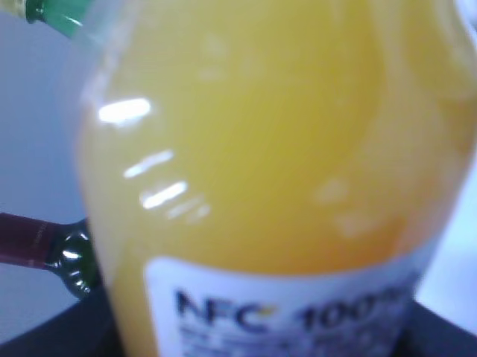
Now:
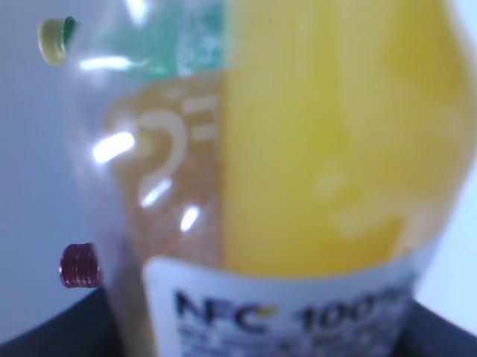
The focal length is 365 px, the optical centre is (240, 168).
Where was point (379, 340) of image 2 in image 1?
on the gripper
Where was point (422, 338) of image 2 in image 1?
on the gripper
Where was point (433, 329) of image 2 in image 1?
on the gripper
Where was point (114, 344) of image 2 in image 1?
on the gripper
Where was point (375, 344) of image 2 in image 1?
on the gripper
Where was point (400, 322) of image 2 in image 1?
on the gripper
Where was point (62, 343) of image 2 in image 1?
on the gripper
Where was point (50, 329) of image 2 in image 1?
on the gripper
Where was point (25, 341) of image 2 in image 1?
on the gripper
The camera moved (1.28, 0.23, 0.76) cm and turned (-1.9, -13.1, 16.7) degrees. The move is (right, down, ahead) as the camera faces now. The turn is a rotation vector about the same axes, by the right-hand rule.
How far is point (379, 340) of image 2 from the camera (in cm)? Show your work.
In image 1: it moves with the camera, so can't triangulate
Depth ≈ 7.4 cm
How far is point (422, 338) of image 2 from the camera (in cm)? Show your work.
In image 1: it moves with the camera, so can't triangulate
Depth ≈ 6.7 cm
